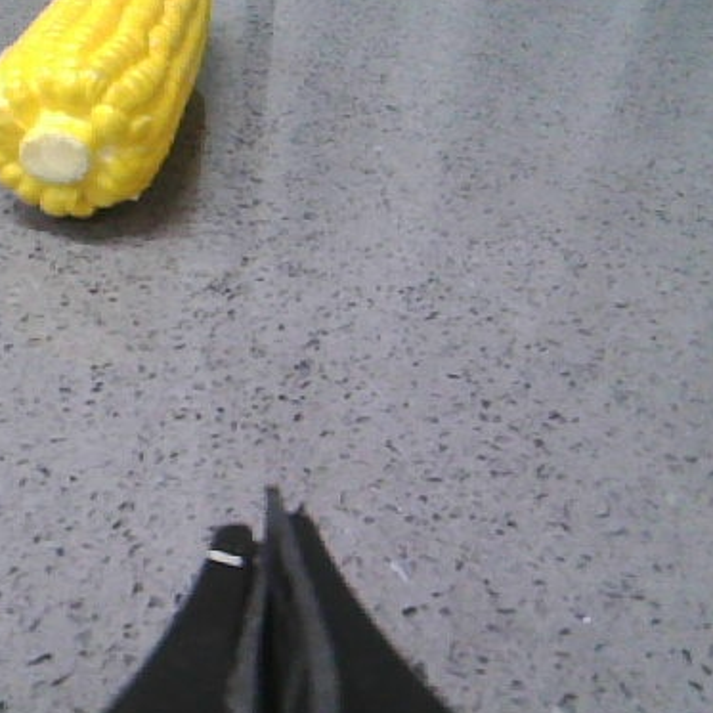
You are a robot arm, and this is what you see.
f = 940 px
[request] How far must the end effector move forward until its tips are level with the corn?
[reply] about 13.8 cm
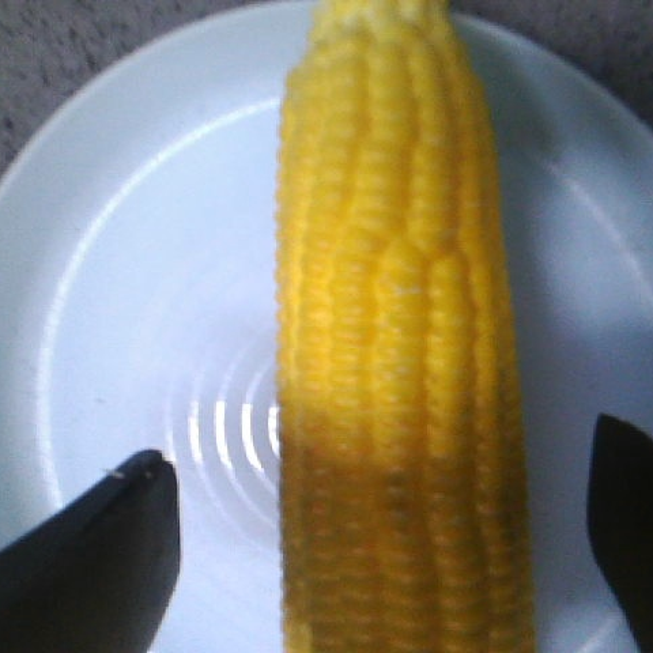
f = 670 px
[request] How far must the end effector move forward until its tips are level with the plate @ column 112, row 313?
[reply] about 6.1 cm
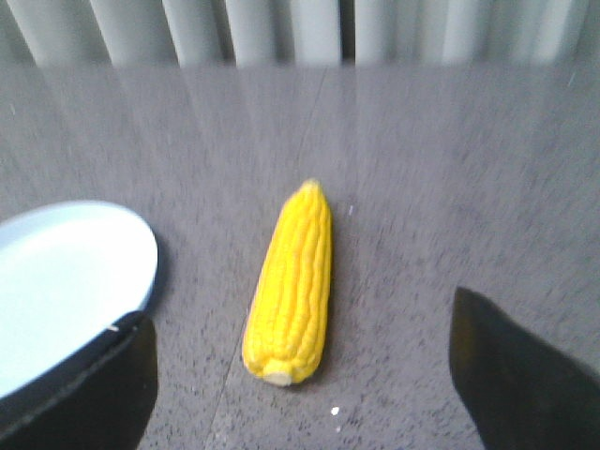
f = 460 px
[request] How far must the end effector move forward until its tips are level with the plate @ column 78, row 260?
[reply] about 25.8 cm
